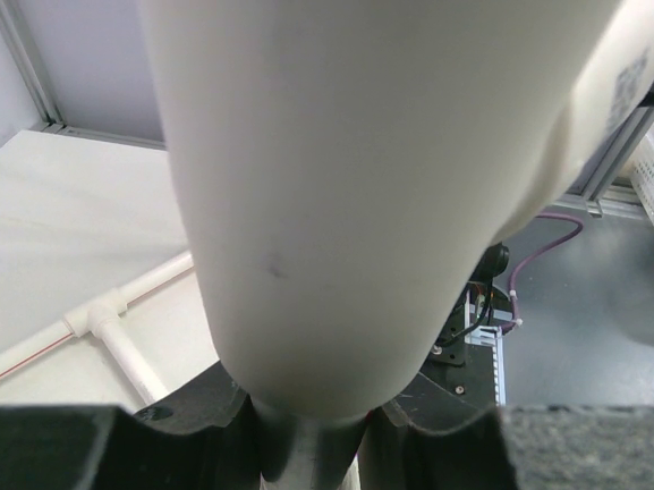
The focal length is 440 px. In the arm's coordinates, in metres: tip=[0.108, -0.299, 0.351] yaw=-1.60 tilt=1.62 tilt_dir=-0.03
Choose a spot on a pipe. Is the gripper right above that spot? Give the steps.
Pipe: pixel (305, 454)
Going straight down, the gripper lands: below the image
Gap right in the image ~ -0.003 m
Gap up in the image ~ -0.050 m, after correcting for the viewing angle (in raw pixels, the point is above the landing spot)
Image right, in the arm's axes = (cos(yaw), sin(yaw)) = (cos(-1.60), sin(-1.60)) = (-0.029, -1.000)
Image up, in the arm's axes = (-sin(yaw), cos(yaw)) = (1.000, -0.029)
Move = gap right * image right + gap up * image up = -0.003 * (-0.029, -1.000) + (-0.050) * (1.000, -0.029) = (-0.050, 0.004) m
Goal = tip + move = (0.108, -0.299) + (-0.050, 0.004) = (0.058, -0.295) m
Distance to move = sqrt((-0.050)**2 + 0.004**2) = 0.050 m
Lined up (within 0.02 m)? 0.050 >= 0.02, so no
